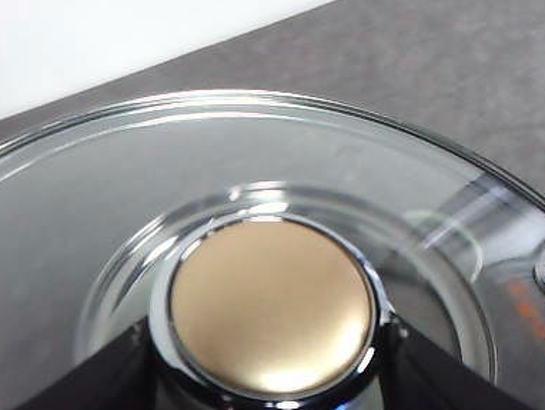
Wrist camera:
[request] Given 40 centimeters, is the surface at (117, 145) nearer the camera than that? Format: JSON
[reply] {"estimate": true}
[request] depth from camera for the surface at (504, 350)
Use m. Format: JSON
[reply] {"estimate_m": 0.178}
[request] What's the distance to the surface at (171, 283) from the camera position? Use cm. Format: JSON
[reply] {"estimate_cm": 11.5}
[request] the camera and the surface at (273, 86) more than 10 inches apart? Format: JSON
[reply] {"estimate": true}
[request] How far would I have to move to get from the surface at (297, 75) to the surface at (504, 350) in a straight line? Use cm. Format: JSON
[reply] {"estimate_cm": 63.4}
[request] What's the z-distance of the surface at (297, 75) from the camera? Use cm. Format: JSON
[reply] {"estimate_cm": 78.0}
